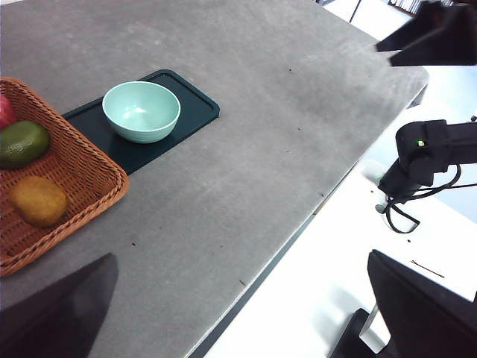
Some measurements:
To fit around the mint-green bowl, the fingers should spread 12 centimetres.
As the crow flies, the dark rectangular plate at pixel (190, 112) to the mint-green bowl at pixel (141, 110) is 9 centimetres.
